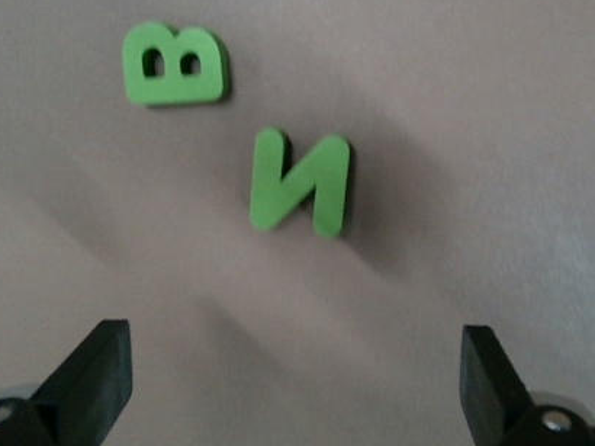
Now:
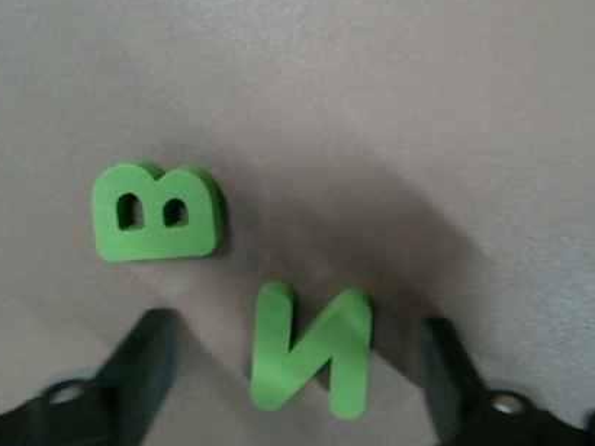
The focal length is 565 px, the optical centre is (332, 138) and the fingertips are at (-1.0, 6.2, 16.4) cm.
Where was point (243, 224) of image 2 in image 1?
[245, 78]
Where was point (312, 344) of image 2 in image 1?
[300, 174]
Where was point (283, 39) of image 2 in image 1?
out of view
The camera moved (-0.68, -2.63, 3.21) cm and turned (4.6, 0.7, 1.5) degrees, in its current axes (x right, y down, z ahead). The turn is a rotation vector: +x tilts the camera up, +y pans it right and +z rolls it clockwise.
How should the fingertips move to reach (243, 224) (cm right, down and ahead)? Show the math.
In image 1: (245, 78)
Lens distortion: small
Corrected for the turn = (245, 78) rotated by (-4.6, -0.7, -1.5) degrees = (237, 126)
Disparity in y = 126 - 224 = -98 px
Pixels from centre = 126 - 138 = -12 px
Depth = (focal length · move down - pixels from centre · move ahead) / disparity = (565 · (-2.63) - (-12) · 3.21) / (-98) = (-1485.95 - (-38.52)) / (-98) = -1447.43 / (-98) = 14.8 cm
Right of the camera = (x - centre x) · depth / focal length = (243 - 332) · 14.8 / 565 = -2.3 cm
Down from the camera = (y - centre y) · depth / focal length = (224 - 138) · 14.8 / 565 = 2.3 cm
From the fingertips = (right, down, depth) - fingertips = (-2.3, 2.3, 14.8) - (-1.0, 6.2, 16.4) = (-1.3, -3.9, -1.6) cm
Between the fingers? no
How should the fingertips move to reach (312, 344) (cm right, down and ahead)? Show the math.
In image 1: (300, 174)
Lens distortion: small
Corrected for the turn = (300, 174) rotated by (-4.6, -0.7, -1.5) degrees = (294, 221)
Disparity in y = 221 - 344 = -123 px
Pixels from centre = 221 - 138 = 83 px
Depth = (focal length · move down - pixels from centre · move ahead) / disparity = (565 · (-2.63) - 83 · 3.21) / (-123) = (-1485.95 - 266.43) / (-123) = -1752.38 / (-123) = 14.2 cm
Right of the camera = (x - centre x) · depth / focal length = (312 - 332) · 14.2 / 565 = -0.5 cm
Down from the camera = (y - centre y) · depth / focal length = (344 - 138) · 14.2 / 565 = 5.2 cm
From the fingertips = (right, down, depth) - fingertips = (-0.5, 5.2, 14.2) - (-1.0, 6.2, 16.4) = (0.5, -1.0, -2.2) cm
Between the fingers? maybe
